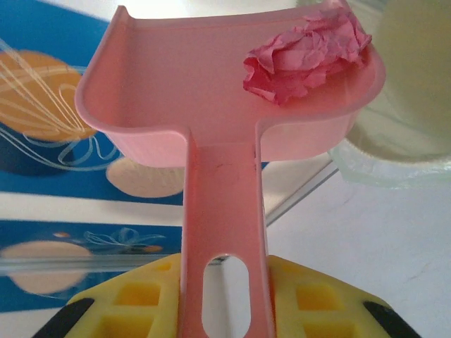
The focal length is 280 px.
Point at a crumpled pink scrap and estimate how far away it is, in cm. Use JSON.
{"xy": [303, 57], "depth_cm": 15.1}
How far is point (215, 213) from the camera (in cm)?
9.1
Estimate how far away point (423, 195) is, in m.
0.423
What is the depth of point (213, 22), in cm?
18.5
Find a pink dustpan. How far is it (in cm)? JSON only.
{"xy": [212, 105], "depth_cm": 15.5}
